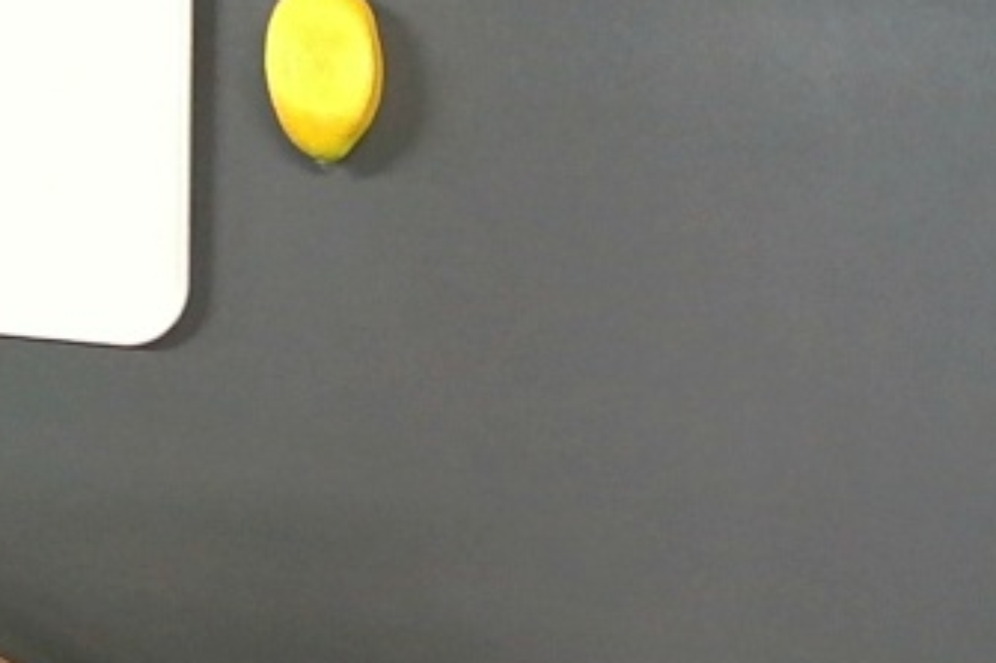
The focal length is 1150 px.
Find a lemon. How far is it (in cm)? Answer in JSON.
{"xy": [325, 37], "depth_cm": 54.5}
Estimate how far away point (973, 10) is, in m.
0.578
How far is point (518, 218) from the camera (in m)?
0.602
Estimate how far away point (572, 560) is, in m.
0.641
